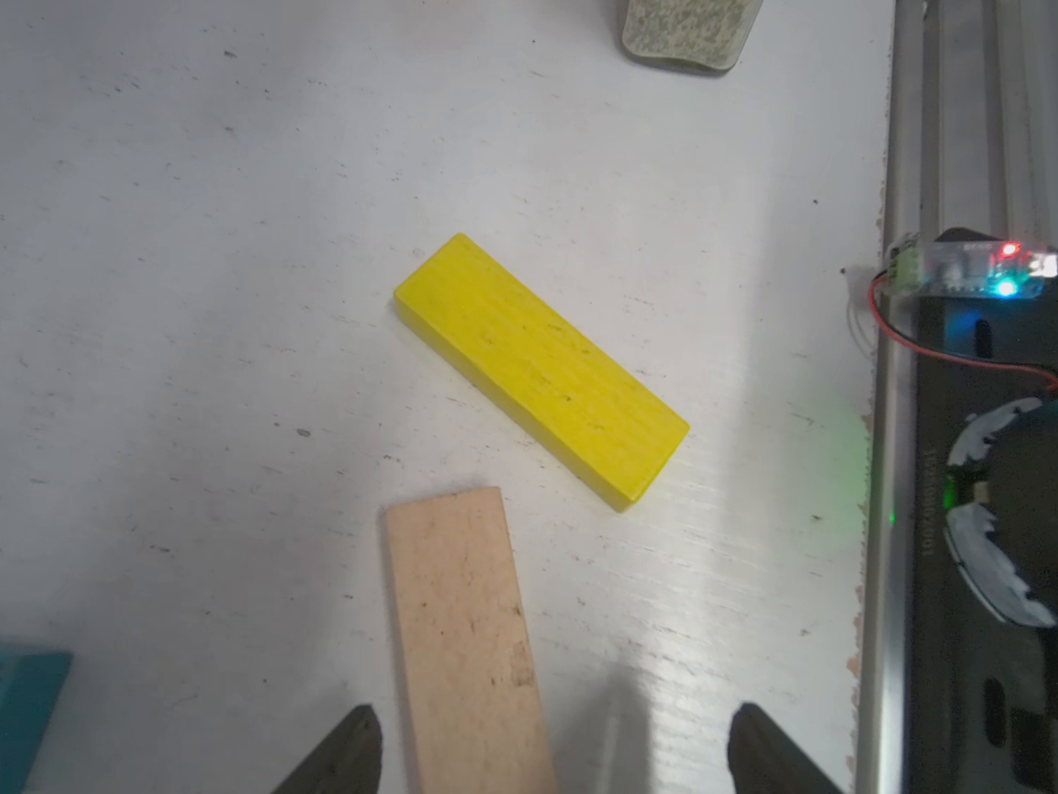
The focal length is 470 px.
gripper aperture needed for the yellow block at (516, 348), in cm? ~3.0 cm
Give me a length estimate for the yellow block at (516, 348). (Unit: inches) ~3.4 in
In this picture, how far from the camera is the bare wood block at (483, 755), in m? ~0.101 m
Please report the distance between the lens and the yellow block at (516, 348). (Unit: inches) ~5.2 in
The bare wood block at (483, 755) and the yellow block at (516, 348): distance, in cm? ~9.3 cm
